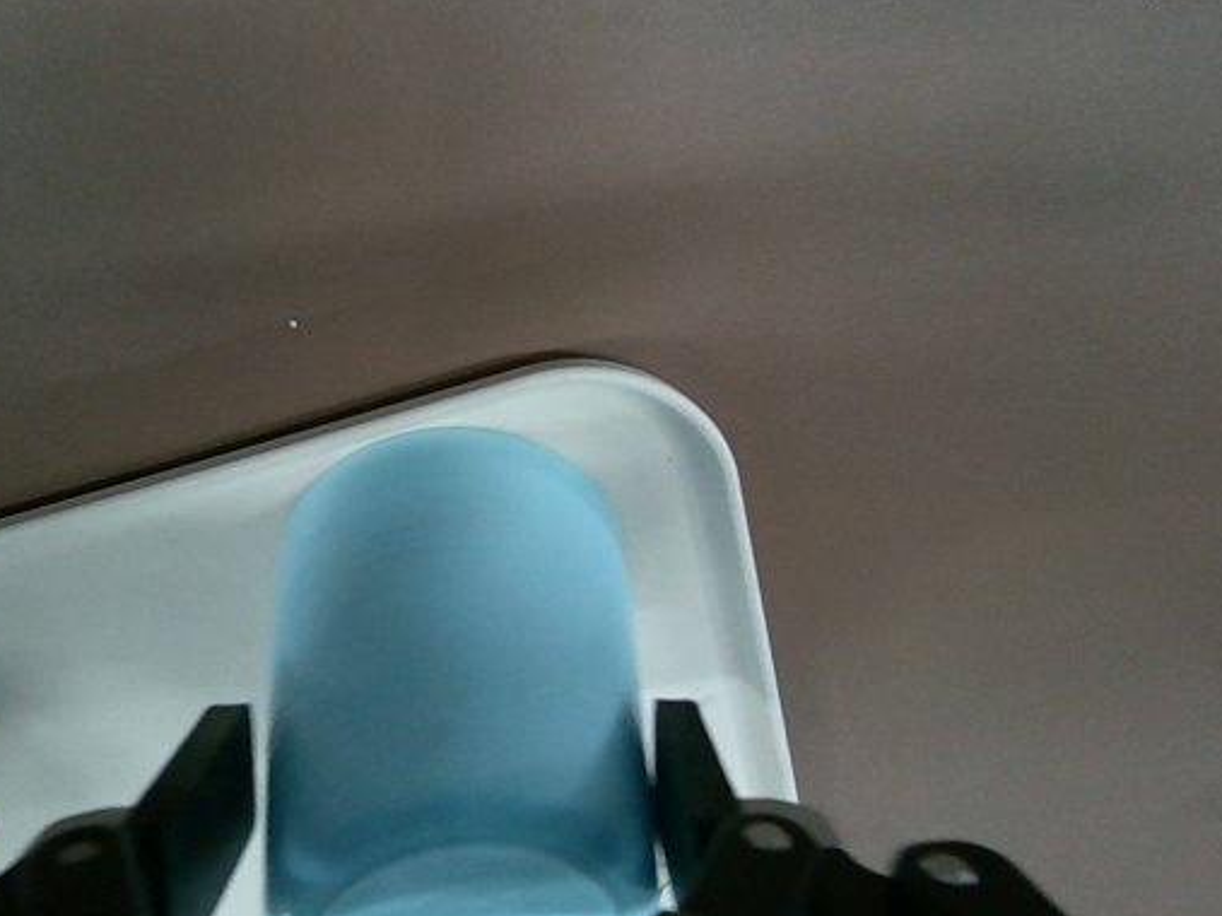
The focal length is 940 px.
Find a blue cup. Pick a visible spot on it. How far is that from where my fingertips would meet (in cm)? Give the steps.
Where the fingertips would meet: pixel (455, 739), depth ≈ 16.4 cm
Blue cup: pixel (456, 700), depth ≈ 13.2 cm
Forward = object depth − fingertip depth = 13.2 − 16.4 = -3.2 cm
Right of the fingertips ≈ 0.2 cm
Down from the fingertips ≈ -1.8 cm
Distance = √(forward² + right² + down²) = √((-3.2)² + 0.2² + (-1.8)²) = 3.7 cm
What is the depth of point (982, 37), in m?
0.169
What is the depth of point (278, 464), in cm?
18.8
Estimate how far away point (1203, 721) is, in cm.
25.1
